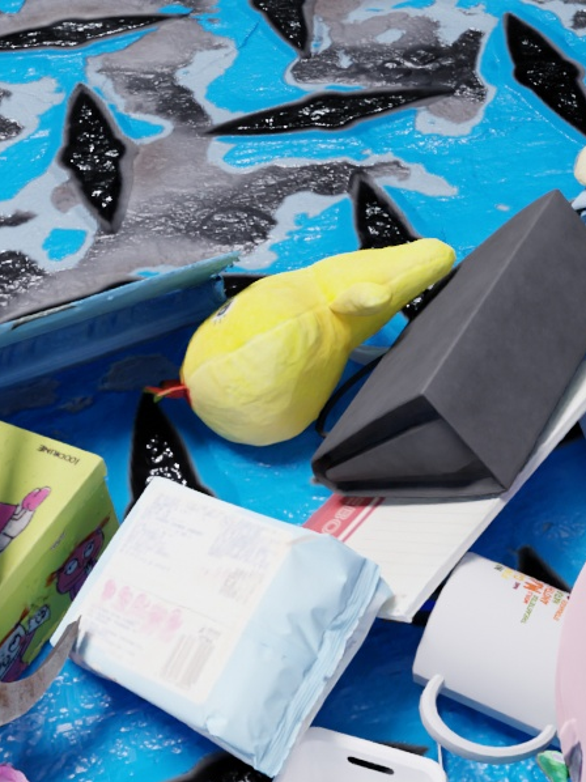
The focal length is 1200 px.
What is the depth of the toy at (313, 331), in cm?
75.5
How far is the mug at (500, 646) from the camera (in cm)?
61.9
